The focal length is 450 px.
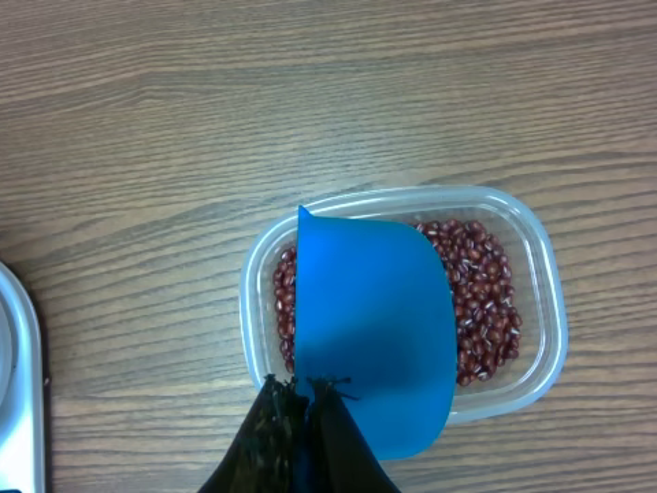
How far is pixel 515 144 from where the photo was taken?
11.97 inches

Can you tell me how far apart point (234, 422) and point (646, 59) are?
0.37m

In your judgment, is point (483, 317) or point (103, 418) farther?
point (103, 418)

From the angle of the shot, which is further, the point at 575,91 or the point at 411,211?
the point at 575,91

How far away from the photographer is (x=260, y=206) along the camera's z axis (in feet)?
0.99

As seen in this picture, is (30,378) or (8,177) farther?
(8,177)

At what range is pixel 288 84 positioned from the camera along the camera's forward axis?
0.31m

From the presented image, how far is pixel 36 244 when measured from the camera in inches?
11.79

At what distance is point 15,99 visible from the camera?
0.31 meters

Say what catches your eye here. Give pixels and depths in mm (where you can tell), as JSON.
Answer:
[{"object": "scoop", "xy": [371, 329]}, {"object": "beans", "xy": [485, 295], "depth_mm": 247}]

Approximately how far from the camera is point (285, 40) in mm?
313

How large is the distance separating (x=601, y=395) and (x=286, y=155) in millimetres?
257

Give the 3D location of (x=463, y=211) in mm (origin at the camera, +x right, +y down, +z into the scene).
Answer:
(71, -19, 239)

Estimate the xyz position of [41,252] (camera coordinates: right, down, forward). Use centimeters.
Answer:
(-19.9, 0.4, 29.9)

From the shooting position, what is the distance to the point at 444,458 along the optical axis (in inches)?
11.19

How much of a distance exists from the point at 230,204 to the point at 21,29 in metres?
0.21

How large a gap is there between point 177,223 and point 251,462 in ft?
0.86

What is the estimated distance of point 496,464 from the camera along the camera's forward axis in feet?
0.93
